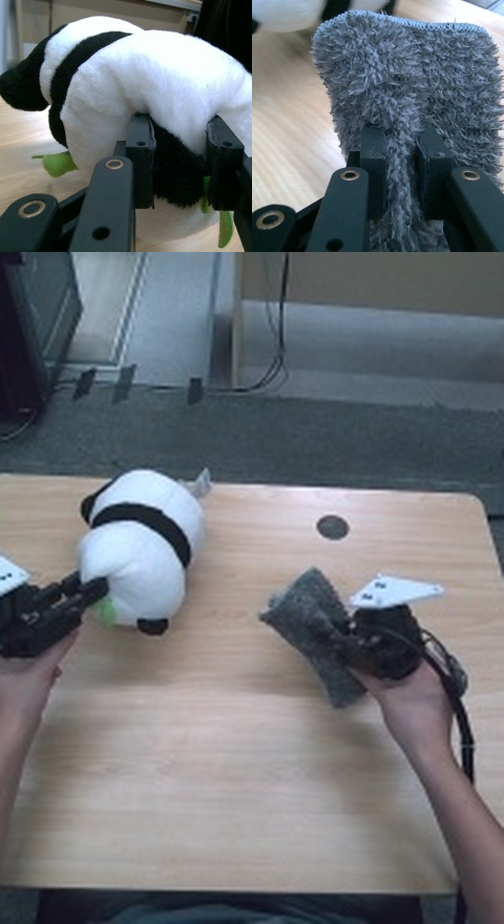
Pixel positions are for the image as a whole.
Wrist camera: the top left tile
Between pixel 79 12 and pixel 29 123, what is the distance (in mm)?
1316

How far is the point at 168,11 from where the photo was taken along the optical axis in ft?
4.893

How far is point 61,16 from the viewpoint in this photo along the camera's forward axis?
4.625ft

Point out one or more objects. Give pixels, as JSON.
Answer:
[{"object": "panda", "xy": [159, 89]}]

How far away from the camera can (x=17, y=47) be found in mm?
1463

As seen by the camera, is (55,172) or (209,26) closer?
(55,172)

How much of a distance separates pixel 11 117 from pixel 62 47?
0.202 m

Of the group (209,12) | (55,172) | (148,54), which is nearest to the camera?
(148,54)

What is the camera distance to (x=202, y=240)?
0.697 feet

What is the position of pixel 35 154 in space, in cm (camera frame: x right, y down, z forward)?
(-10.1, 3.2, 26.7)

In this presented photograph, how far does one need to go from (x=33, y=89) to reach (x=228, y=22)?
1275mm

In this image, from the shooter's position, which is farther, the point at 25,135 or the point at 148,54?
the point at 25,135

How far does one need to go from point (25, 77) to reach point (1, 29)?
1460 mm

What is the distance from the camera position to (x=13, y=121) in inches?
12.11

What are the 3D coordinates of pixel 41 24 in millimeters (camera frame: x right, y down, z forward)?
(-495, -600, 1407)

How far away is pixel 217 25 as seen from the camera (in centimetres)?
121.5

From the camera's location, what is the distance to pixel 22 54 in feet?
4.850

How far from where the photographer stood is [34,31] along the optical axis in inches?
55.83
